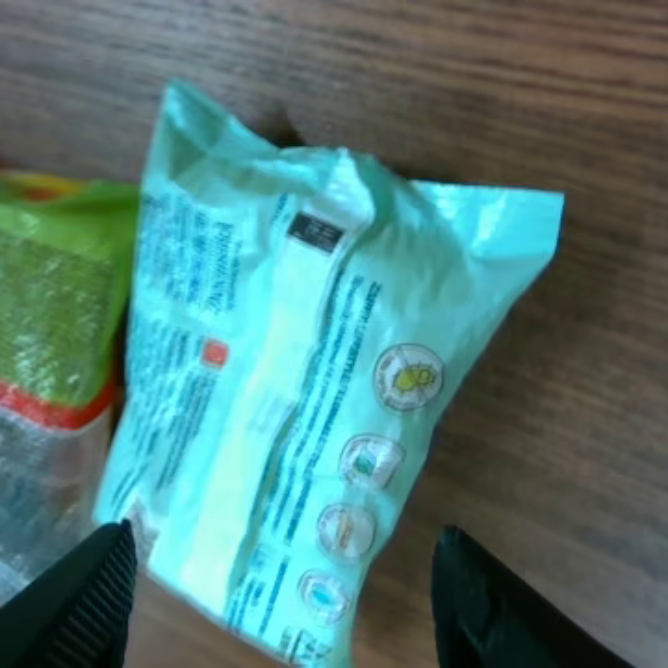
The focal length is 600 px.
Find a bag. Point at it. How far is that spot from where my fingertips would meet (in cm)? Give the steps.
Where the fingertips would meet: pixel (280, 553), depth ~ 9.5 cm
Bag: pixel (334, 275), depth ~ 10.6 cm
Forward = object depth - fingertip depth = 10.6 - 9.5 = 1.1 cm
Right of the fingertips ~ 1.0 cm
Down from the fingertips ~ -4.5 cm
Straight-line distance = sqrt(forward**2 + right**2 + down**2) = sqrt(1.1**2 + 1.0**2 + (-4.5)**2) = 4.7 cm
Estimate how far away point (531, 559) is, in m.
0.141
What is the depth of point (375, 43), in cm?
12.4
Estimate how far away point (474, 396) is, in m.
0.136
